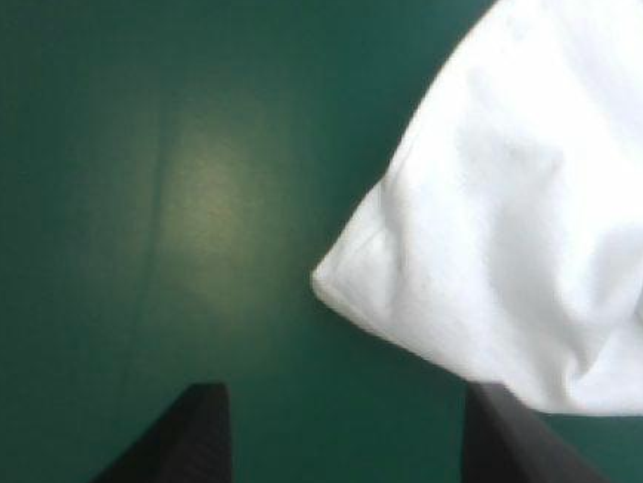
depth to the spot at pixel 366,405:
24.3 cm
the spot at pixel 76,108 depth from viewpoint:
25.5 cm
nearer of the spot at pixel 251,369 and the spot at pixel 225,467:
the spot at pixel 225,467
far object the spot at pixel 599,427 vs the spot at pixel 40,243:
the spot at pixel 40,243
